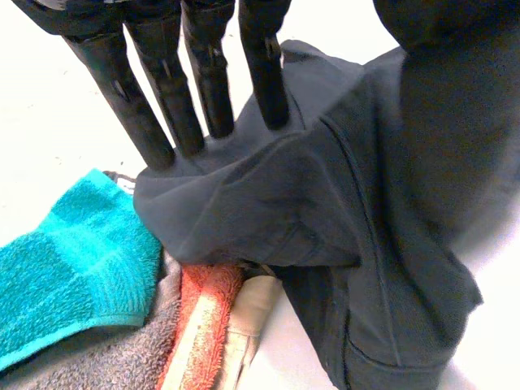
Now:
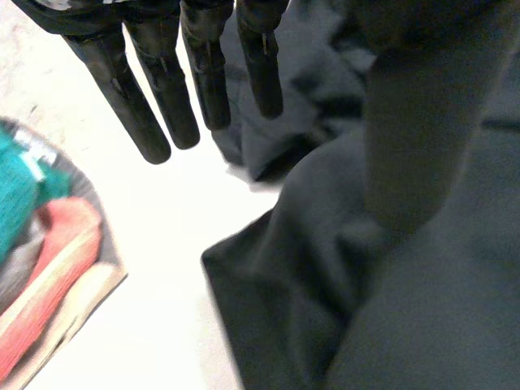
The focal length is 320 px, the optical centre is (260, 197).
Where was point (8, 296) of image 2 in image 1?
[170, 331]
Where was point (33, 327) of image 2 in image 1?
[212, 358]
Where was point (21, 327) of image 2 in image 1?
[201, 358]
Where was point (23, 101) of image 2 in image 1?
[114, 157]
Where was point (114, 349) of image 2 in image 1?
[308, 370]
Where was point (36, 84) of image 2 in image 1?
[122, 138]
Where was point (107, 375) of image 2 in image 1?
out of view
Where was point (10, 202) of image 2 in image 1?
[141, 237]
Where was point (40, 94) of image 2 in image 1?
[126, 146]
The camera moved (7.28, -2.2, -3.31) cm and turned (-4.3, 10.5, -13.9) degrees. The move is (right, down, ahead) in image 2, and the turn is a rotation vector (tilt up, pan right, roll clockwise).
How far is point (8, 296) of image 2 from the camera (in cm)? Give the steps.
Same point in image 1: (170, 331)
Lens distortion: small
With the camera's turn undone = (170, 331) rotated by (4.3, -10.5, 13.9) degrees = (77, 279)
Disparity in x = 77 - 8 = 69 px
Pixels from centre = 77 - 260 = -183 px
Depth = (focal length × move right - pixels from centre × move ahead) / disparity = (320 × 7.28 - (-183) × (-3.31)) / 69 = (2329.6 - 605.73) / 69 = 1723.87 / 69 = 25.0 cm
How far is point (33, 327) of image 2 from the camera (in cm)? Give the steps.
Same point in image 1: (212, 358)
Lens distortion: small
With the camera's turn undone = (212, 358) rotated by (4.3, -10.5, 13.9) degrees = (117, 314)
Disparity in x = 117 - 33 = 84 px
Pixels from centre = 117 - 260 = -143 px
Depth = (focal length × move right - pixels from centre × move ahead) / disparity = (320 × 7.28 - (-143) × (-3.31)) / 84 = (2329.6 - 473.33) / 84 = 1856.27 / 84 = 22.1 cm
